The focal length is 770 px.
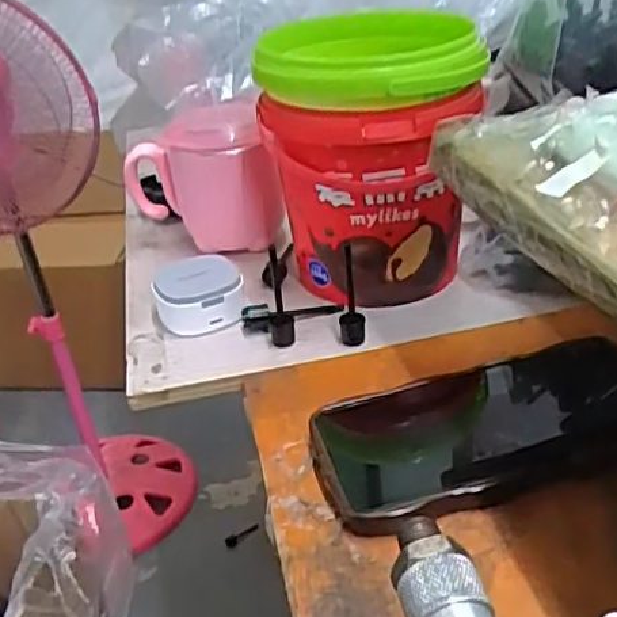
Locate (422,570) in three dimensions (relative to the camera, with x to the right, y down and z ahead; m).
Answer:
(0.032, 0.074, 0.217)

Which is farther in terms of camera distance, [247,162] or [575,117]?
[247,162]

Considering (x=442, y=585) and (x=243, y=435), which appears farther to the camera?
(x=243, y=435)

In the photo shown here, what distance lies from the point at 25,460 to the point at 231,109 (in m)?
0.462

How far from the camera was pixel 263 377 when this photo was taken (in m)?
0.429

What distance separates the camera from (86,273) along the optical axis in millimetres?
1572

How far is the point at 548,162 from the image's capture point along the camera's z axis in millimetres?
291

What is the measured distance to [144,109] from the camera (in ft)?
2.519

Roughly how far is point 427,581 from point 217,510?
3.869 feet

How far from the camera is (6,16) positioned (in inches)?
36.93

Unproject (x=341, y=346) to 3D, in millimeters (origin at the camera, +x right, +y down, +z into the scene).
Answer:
(19, 22, 451)

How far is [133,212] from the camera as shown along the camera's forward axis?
25.36 inches

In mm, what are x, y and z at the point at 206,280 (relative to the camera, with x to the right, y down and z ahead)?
(-63, -18, 480)

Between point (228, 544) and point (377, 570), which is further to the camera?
point (228, 544)

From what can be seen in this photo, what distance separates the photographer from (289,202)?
0.489 metres

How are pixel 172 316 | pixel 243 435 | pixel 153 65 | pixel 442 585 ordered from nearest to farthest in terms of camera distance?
1. pixel 442 585
2. pixel 172 316
3. pixel 153 65
4. pixel 243 435

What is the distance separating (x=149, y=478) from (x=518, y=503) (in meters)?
1.127

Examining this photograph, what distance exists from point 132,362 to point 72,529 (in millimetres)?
324

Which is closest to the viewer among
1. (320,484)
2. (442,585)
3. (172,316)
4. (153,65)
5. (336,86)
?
(442,585)

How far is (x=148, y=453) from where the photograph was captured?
1441mm

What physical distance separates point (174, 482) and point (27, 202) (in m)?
0.534

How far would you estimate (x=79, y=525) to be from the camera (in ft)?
2.347

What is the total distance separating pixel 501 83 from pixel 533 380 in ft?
0.697
